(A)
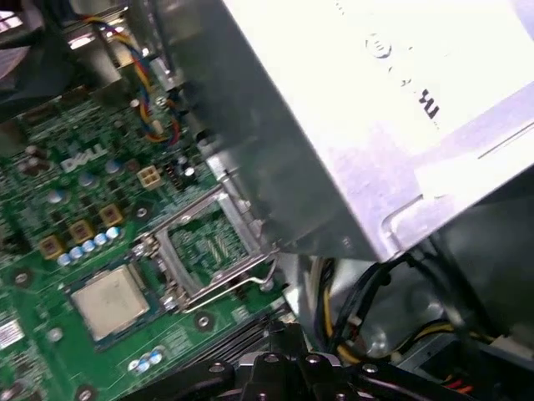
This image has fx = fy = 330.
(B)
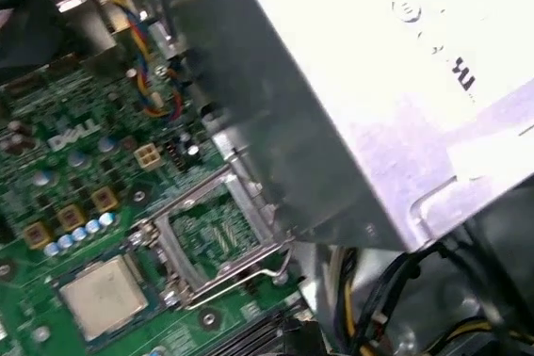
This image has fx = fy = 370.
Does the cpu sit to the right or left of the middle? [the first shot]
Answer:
left
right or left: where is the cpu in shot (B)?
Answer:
left
